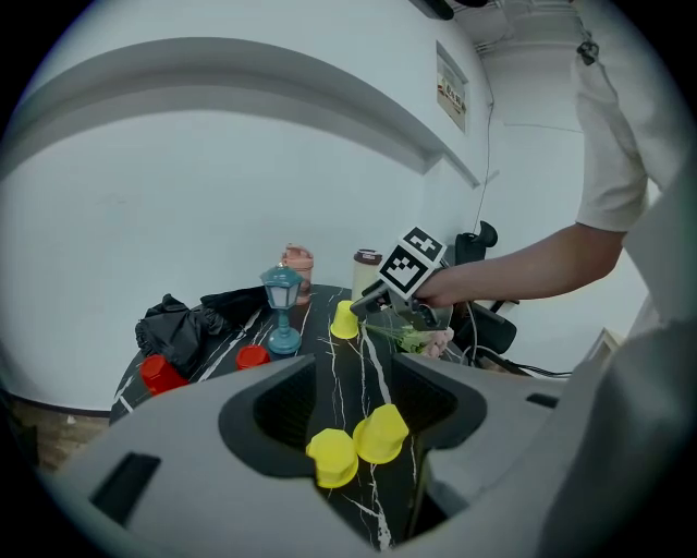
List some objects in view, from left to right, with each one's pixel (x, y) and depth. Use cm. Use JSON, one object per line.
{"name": "black plastic bag", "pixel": [229, 311], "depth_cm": 34.0}
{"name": "red cup", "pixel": [252, 355], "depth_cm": 21.5}
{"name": "teal lantern", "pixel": [281, 283], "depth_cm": 26.8}
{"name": "pink shaker bottle", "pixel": [295, 256], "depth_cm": 46.6}
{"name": "yellow cup", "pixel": [345, 323], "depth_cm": 39.1}
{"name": "white cup with brown lid", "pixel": [366, 262], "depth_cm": 45.7}
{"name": "pink flower", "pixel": [436, 346], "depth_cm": 31.7}
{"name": "black office chair", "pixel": [497, 334], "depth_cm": 83.8}

